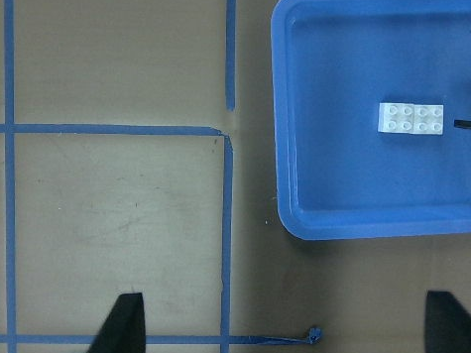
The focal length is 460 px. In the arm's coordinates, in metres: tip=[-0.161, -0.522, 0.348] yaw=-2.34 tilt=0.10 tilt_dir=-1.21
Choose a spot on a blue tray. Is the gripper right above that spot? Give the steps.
Blue tray: pixel (355, 48)
Going straight down, the gripper lands at: (251, 177)
Error right in the picture ≈ 0.118 m
Error up in the picture ≈ 0.142 m
Picture right, in the arm's axes = (cos(yaw), sin(yaw)) = (cos(-2.34), sin(-2.34)) = (-0.696, -0.718)
Picture up, in the arm's axes = (-sin(yaw), cos(yaw)) = (0.718, -0.696)
Move = error right · picture right + error up · picture up = 0.118 · (-0.696, -0.718) + 0.142 · (0.718, -0.696) = (0.020, -0.184) m
Goal = tip + move = (-0.161, -0.522) + (0.020, -0.184) = (-0.141, -0.706) m
Length of the move = √(0.020² + (-0.184)²) = 0.185 m
Lined up (within 0.02 m)? 0.185 ≥ 0.02, so no
